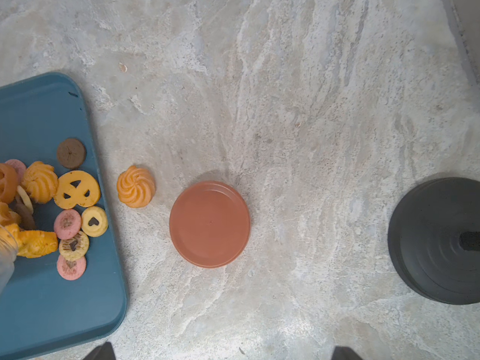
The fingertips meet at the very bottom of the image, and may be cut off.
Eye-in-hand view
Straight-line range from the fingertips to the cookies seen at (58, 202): 251 mm.
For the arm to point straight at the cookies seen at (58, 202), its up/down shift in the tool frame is 24 mm down.
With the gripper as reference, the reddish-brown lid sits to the left.
